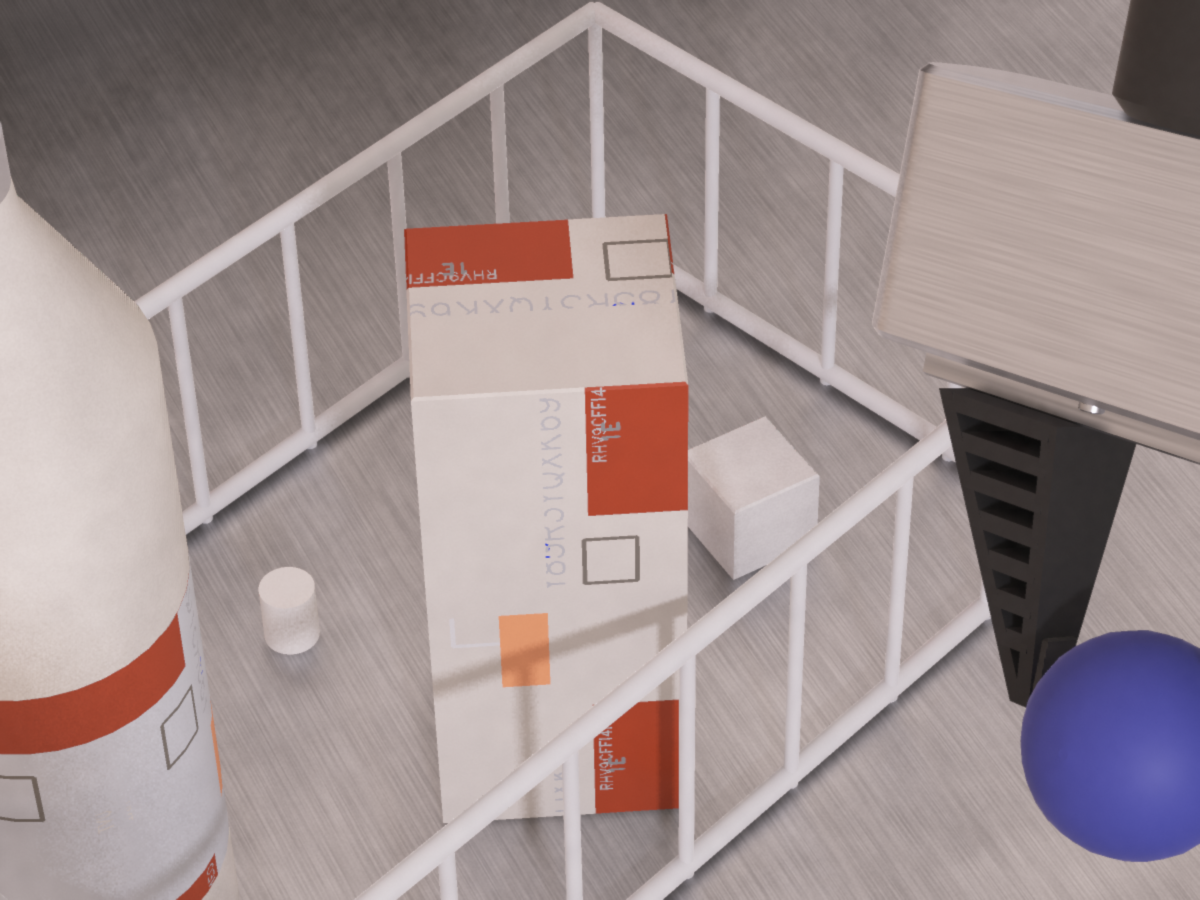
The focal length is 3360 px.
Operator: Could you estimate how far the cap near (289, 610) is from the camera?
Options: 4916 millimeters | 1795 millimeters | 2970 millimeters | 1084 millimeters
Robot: 1084 millimeters
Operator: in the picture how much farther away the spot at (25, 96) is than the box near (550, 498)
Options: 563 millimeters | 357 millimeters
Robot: 357 millimeters
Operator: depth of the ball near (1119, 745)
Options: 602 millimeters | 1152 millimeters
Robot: 602 millimeters
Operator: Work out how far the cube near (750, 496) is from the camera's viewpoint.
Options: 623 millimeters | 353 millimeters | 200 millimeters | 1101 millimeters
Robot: 1101 millimeters
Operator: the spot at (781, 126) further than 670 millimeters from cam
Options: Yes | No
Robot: Yes
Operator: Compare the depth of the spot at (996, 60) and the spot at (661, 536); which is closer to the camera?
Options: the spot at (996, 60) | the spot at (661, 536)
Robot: the spot at (661, 536)
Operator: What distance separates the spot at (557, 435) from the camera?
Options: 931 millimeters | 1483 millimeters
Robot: 931 millimeters
